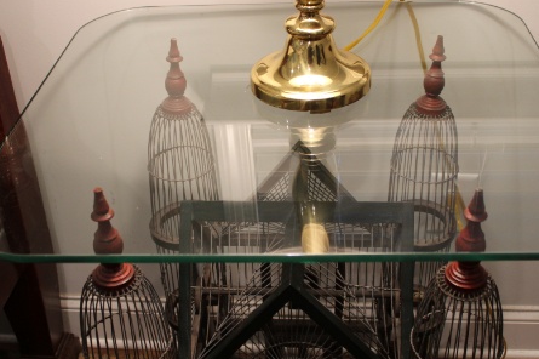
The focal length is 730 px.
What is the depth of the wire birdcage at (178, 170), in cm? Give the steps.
Edges: (171, 40), (178, 294)
Physical span ~ 36.4 cm
Span in pixels = sqrt((178 - 171)**2 + (294 - 40)**2) = 254 px
Depth = focal length * physical span / span in pixels = 730 * 36.4 / 254 = 104.6 cm
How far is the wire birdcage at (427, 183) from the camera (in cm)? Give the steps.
Edges: (437, 36), (437, 267)
Physical span ~ 31.4 cm
Span in pixels = 267 - 36 = 231 px
Depth = focal length * physical span / span in pixels = 730 * 31.4 / 231 = 99.2 cm
